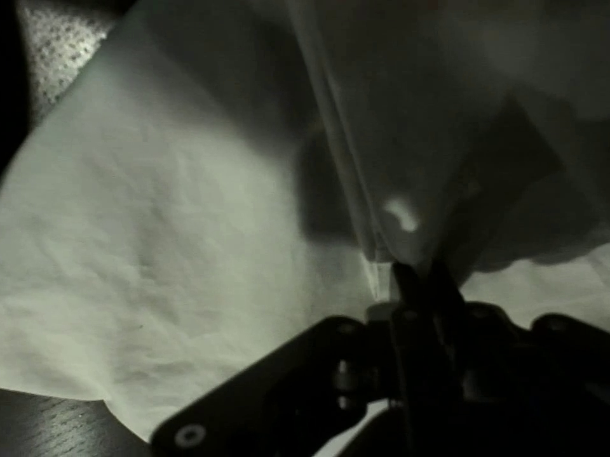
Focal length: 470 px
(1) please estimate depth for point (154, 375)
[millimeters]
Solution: 178 mm
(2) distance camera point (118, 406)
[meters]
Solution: 0.184 m
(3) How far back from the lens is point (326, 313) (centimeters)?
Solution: 17.1 cm
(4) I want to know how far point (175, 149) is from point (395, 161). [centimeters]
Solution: 6.3 cm
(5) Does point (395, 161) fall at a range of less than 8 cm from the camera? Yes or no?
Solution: no
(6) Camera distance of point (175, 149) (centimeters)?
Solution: 13.2 cm
